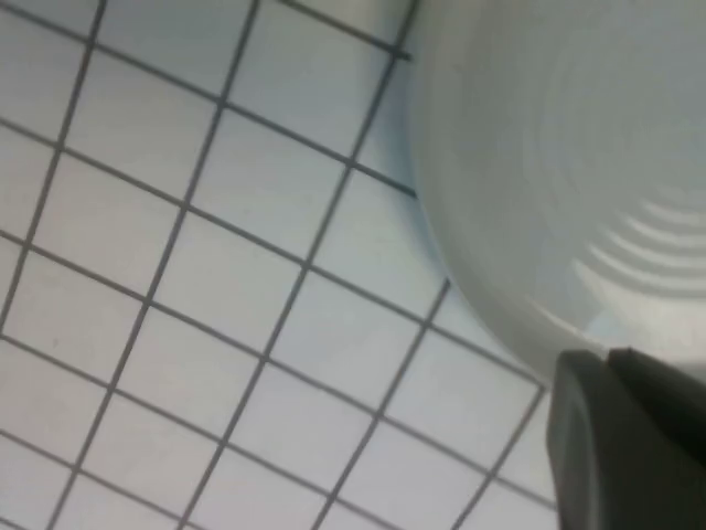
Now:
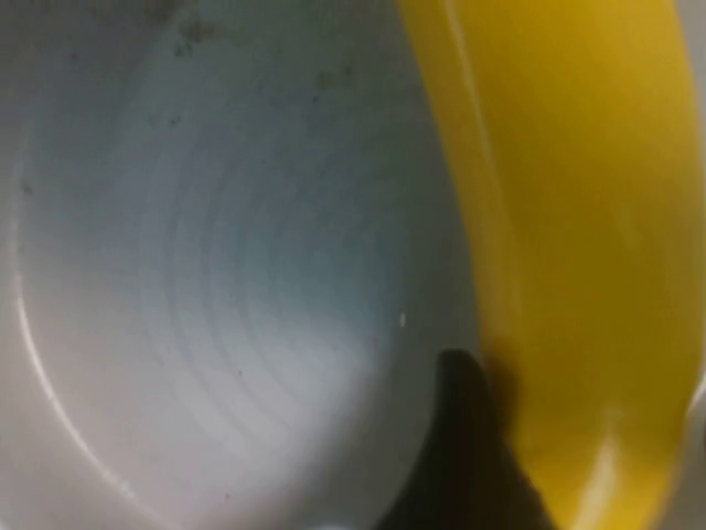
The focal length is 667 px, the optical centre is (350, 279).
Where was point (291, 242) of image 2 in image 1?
[629, 92]
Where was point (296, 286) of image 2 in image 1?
[629, 124]
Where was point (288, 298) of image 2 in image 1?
[622, 133]
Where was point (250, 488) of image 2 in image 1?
[581, 273]
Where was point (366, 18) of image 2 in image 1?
out of view
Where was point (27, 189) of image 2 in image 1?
[467, 58]
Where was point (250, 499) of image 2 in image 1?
[580, 281]
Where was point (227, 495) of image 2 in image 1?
[564, 277]
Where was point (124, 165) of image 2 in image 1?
[526, 40]
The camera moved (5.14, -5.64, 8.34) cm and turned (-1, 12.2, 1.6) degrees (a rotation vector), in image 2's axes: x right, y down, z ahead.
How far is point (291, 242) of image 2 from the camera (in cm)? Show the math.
Same point in image 1: (629, 92)
Lens distortion: small
Corrected for the turn = (629, 92) rotated by (1, -12.2, -1.6) degrees = (470, 86)
Disparity in x = 470 - 291 = 179 px
Pixels from centre = 470 - 350 = 120 px
Depth = (focal length × move right - pixels from centre × move ahead) / disparity = (667 × 5.14 - 120 × 8.34) / 179 = (3428.38 - 1000.8) / 179 = 2427.58 / 179 = 13.6 cm
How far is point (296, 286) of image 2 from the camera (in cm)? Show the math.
Same point in image 1: (629, 124)
Lens distortion: small
Corrected for the turn = (629, 124) rotated by (1, -12.2, -1.6) degrees = (470, 116)
Disparity in x = 470 - 296 = 174 px
Pixels from centre = 470 - 350 = 120 px
Depth = (focal length × move right - pixels from centre × move ahead) / disparity = (667 × 5.14 - 120 × 8.34) / 174 = (3428.38 - 1000.8) / 174 = 2427.58 / 174 = 14.0 cm
